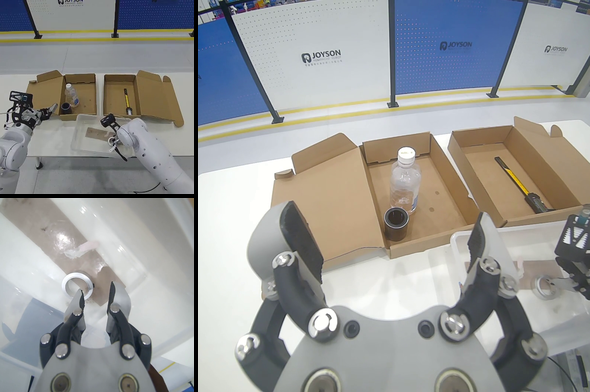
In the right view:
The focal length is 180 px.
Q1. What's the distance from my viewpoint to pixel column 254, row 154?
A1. 1.849 m

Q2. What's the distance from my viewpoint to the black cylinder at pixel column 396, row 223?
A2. 0.388 m

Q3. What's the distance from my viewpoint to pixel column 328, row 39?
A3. 1.757 m

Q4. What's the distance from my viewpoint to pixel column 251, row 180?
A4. 0.517 m

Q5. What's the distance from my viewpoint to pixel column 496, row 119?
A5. 2.200 m

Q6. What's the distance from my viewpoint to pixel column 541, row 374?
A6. 0.260 m

